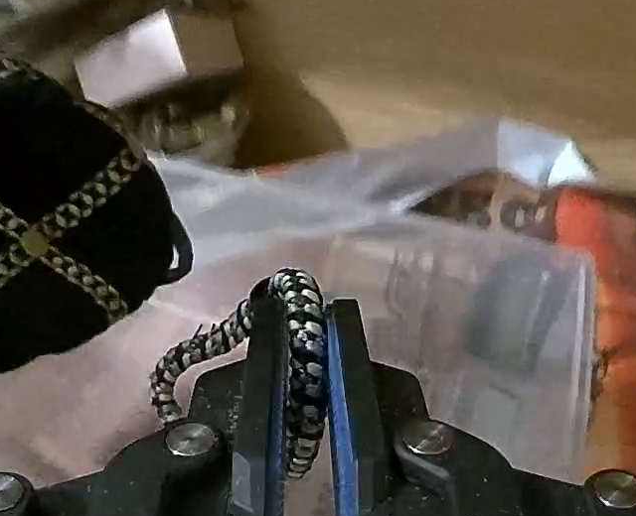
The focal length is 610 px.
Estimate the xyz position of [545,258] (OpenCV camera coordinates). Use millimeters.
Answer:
(79, 2, 203)

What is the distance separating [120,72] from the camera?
12.26 inches

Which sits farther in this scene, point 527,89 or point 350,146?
point 350,146

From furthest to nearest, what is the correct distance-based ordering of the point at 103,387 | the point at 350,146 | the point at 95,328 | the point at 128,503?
the point at 350,146 → the point at 103,387 → the point at 95,328 → the point at 128,503

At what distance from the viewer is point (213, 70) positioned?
1.064 feet

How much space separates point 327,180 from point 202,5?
0.403ft

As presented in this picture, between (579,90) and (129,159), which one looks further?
(579,90)

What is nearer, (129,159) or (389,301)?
(129,159)

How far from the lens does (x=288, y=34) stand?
346mm

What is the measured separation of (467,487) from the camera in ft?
0.24

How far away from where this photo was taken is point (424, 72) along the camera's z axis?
1.093 feet

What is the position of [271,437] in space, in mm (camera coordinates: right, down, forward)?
(-6, 26, 85)

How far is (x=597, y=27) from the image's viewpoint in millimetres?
280

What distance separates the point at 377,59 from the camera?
338mm

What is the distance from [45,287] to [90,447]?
0.10 meters

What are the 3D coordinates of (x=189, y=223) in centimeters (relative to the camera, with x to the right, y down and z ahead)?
(-6.5, -1.7, 30.4)

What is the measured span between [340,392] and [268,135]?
1.040 ft

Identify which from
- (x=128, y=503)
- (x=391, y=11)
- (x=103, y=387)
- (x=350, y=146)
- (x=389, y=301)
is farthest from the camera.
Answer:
(x=350, y=146)

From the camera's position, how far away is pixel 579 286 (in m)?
0.19

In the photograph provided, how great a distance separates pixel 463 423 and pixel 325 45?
226mm

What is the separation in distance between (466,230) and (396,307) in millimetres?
79

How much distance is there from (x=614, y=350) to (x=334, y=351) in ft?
0.66

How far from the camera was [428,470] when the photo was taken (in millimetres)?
78
